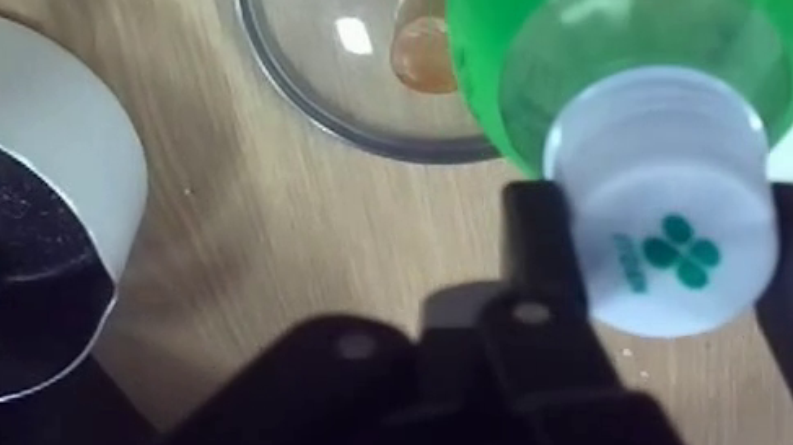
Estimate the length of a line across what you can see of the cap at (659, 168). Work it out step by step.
Actual size ~ 3.9 cm
Opposite edges: (627, 70), (712, 328)
Size in pixels = sqrt((712 - 627)**2 + (328 - 70)**2) = 272 px
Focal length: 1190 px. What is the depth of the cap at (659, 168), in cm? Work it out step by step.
Distance from the camera = focal length * actual size / size in pixels = 1190 * 3.9 / 272 = 17.1 cm
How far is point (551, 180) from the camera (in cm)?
18.0
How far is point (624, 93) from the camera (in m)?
0.173
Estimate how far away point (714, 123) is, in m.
0.166
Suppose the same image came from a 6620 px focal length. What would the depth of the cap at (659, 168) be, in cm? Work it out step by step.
Distance from the camera = focal length * actual size / size in pixels = 6620 * 3.9 / 272 = 94.9 cm
